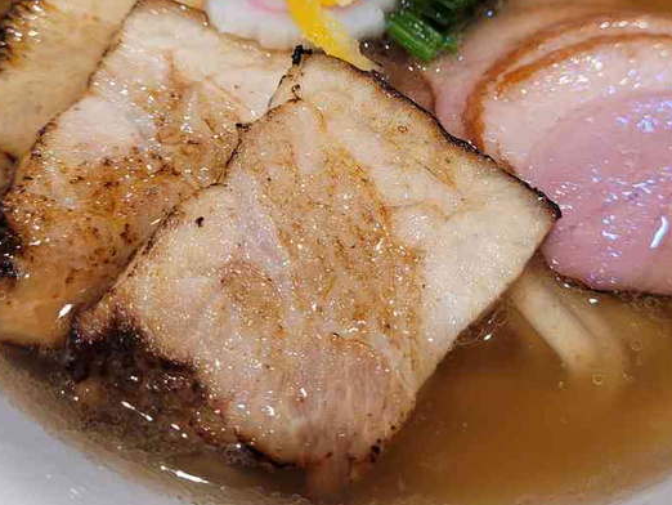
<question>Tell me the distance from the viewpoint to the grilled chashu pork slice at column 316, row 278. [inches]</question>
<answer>8.1 inches</answer>
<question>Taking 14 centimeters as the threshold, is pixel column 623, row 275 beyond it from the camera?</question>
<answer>yep</answer>
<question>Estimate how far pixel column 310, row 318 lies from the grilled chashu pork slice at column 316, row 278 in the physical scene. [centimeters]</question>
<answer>0.7 centimeters</answer>
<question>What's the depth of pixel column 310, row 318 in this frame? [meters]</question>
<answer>0.202 meters</answer>
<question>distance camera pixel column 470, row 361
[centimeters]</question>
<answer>22.4 centimeters</answer>
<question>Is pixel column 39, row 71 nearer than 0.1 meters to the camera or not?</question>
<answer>nope</answer>
